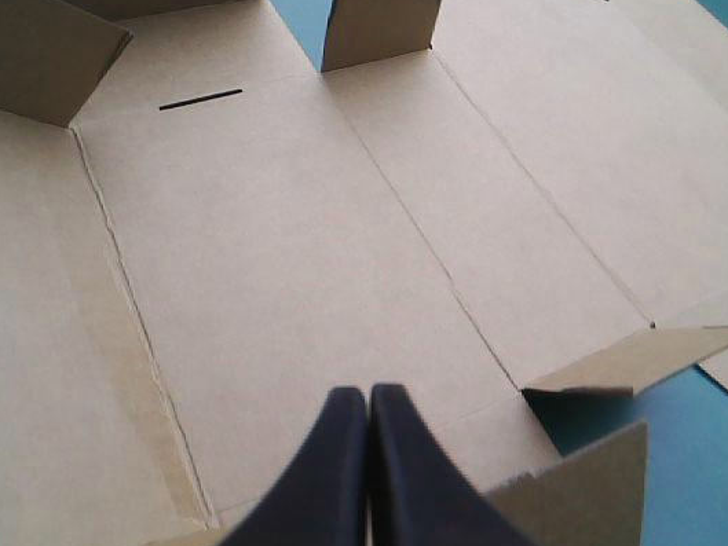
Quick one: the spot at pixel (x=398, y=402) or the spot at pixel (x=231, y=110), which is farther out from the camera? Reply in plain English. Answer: The spot at pixel (x=231, y=110), I'd say.
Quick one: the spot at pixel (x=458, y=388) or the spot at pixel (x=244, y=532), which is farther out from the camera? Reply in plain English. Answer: The spot at pixel (x=458, y=388), I'd say.
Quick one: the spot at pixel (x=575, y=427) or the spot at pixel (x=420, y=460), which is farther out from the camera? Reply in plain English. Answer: The spot at pixel (x=575, y=427), I'd say.
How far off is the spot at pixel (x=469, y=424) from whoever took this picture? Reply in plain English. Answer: The depth is 14.8 inches.
